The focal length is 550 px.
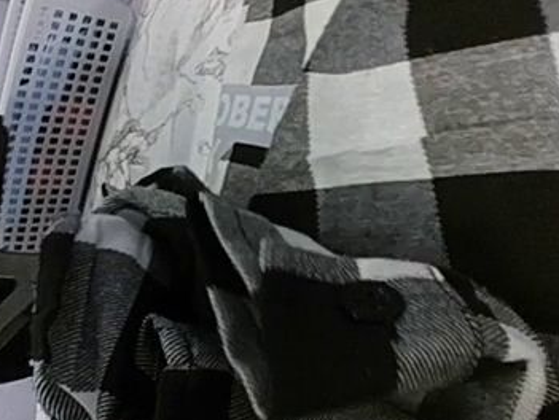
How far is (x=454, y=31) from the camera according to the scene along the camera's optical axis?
14.1cm

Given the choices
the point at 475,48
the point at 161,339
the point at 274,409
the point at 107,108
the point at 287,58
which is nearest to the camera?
the point at 274,409

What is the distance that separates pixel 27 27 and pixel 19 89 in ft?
0.178

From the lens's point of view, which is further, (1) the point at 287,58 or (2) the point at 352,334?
(1) the point at 287,58

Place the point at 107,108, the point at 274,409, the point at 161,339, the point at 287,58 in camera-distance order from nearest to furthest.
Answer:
the point at 274,409
the point at 161,339
the point at 287,58
the point at 107,108

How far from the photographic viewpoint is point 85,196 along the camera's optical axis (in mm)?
532

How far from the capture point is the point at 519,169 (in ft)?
0.423

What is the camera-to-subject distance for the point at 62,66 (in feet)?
1.436

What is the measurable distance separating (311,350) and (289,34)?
16.9cm

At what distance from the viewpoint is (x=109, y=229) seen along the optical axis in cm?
12.4

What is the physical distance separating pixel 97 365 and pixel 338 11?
0.137m

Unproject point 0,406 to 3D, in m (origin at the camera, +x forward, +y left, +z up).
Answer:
(0.701, 0.407, -0.290)

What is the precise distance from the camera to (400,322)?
10.3 centimetres

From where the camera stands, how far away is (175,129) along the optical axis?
1.191ft

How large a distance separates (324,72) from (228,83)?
0.331ft

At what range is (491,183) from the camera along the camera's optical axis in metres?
0.135

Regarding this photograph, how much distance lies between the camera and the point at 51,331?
4.30 inches

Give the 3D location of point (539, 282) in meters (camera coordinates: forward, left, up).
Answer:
(0.124, -0.064, -0.017)

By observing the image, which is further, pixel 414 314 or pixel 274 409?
pixel 414 314

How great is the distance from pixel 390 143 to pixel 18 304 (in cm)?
14.9

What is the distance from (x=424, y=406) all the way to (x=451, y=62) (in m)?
0.089

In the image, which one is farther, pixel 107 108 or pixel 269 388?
pixel 107 108

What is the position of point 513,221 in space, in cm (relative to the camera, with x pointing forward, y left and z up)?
(13.0, -5.9, -0.3)
